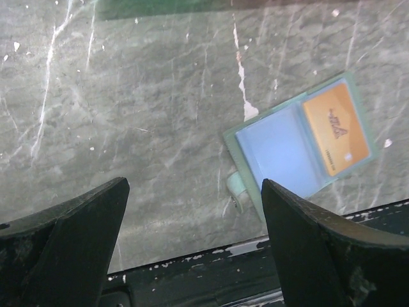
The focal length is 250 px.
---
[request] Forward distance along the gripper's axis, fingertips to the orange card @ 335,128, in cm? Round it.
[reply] 11
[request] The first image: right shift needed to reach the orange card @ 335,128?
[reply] Yes
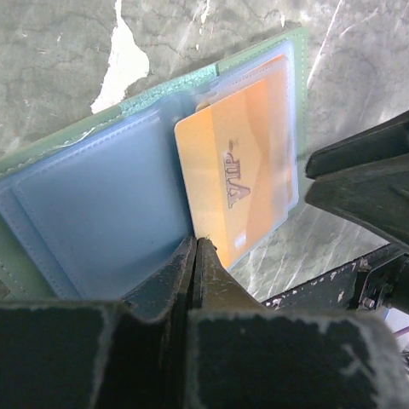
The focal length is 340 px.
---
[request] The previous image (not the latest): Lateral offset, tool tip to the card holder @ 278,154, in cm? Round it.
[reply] right 7
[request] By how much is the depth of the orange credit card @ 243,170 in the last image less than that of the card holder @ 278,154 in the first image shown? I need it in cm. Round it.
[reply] 9
